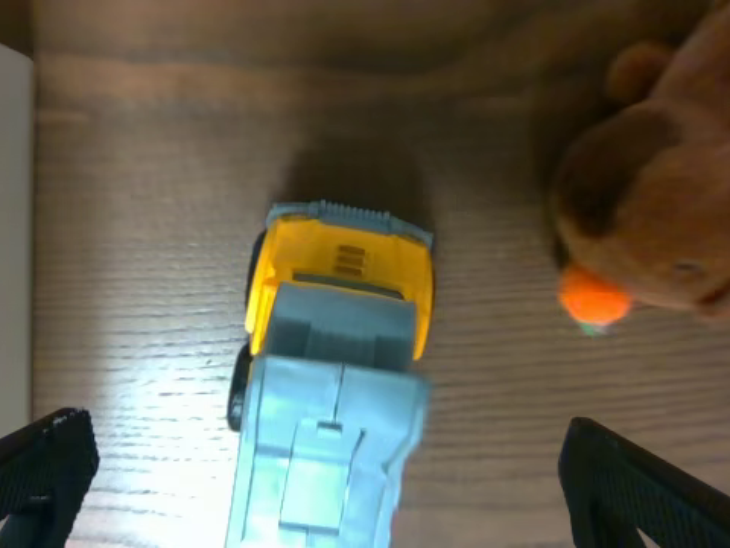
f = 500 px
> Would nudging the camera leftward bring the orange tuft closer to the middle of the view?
No
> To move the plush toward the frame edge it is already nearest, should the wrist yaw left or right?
Left
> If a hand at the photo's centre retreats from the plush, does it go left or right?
Left
